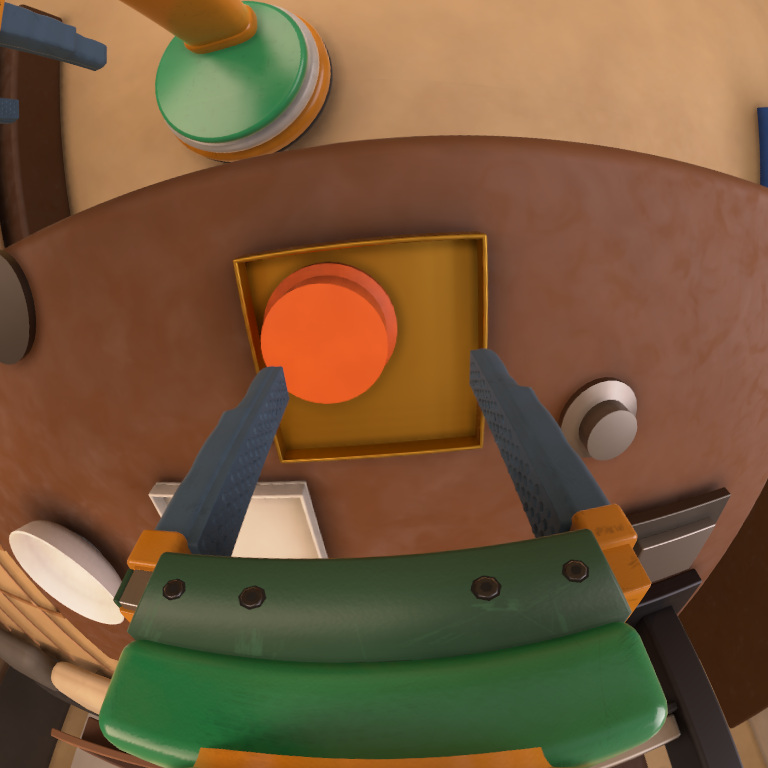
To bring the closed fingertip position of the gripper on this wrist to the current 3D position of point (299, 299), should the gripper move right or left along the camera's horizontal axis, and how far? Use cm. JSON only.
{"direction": "left", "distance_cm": 3.9}

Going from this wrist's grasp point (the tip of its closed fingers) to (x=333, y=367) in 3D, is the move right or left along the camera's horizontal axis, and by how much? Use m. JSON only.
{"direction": "left", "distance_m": 0.024}

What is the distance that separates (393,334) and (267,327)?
7.3cm

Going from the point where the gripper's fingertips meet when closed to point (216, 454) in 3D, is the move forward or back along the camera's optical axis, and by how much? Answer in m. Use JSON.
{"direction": "back", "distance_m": 0.062}

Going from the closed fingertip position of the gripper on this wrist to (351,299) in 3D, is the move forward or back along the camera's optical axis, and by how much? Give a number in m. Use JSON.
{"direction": "forward", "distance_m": 0.021}

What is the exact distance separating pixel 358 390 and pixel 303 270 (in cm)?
7.4

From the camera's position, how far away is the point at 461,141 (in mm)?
190

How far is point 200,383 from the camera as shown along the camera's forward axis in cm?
25.4

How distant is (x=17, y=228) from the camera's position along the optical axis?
0.656m

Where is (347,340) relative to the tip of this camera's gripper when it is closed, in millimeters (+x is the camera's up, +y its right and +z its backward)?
(18, -16, -30)

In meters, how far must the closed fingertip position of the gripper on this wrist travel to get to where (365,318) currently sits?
0.039

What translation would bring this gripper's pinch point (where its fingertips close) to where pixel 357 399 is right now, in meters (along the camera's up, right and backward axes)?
(-0.014, -0.014, -0.084)

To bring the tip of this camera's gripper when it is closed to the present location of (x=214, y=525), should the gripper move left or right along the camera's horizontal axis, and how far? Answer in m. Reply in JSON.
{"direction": "left", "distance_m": 0.040}

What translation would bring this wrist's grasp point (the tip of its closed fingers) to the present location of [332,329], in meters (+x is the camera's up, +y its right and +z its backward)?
(0.024, -0.023, -0.027)

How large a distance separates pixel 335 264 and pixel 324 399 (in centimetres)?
7.5

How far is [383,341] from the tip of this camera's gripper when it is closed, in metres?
0.037

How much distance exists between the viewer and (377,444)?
266 millimetres

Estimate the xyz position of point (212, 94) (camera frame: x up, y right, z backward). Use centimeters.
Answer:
(60.4, -35.8, -59.5)

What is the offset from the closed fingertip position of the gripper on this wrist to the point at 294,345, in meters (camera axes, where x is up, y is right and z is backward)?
(0.016, -0.044, -0.031)

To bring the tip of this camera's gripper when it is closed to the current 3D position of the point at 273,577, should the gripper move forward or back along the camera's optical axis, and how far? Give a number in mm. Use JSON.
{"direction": "back", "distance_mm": 111}
